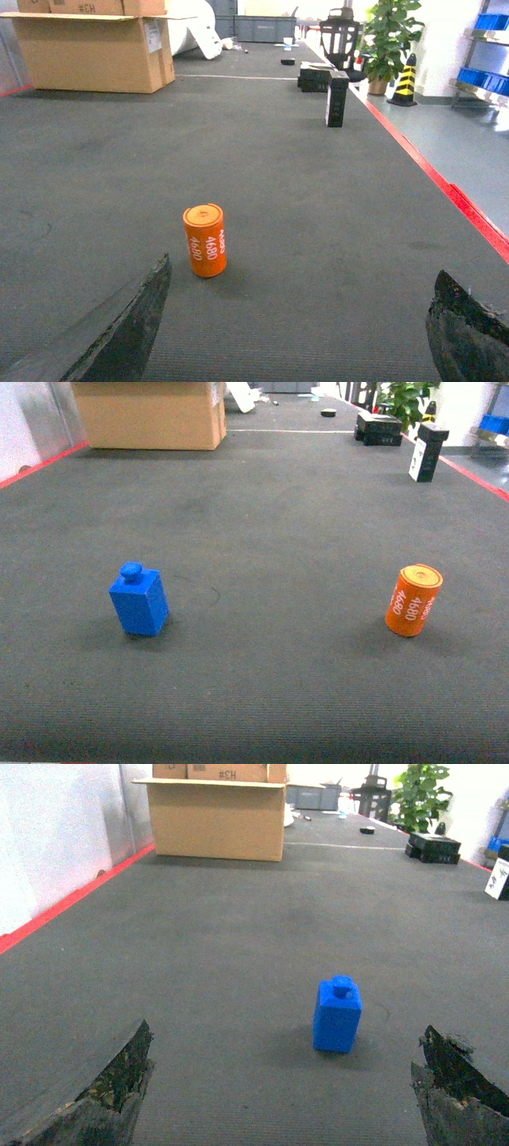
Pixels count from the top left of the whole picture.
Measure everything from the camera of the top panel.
End to end, the orange cap at pixel <205, 241> spans about 89 mm.
To grasp the orange cap at pixel <205, 241>, the gripper must open about 42 mm.
Measured from the camera, the orange cap at pixel <205, 241> is 356 mm away.
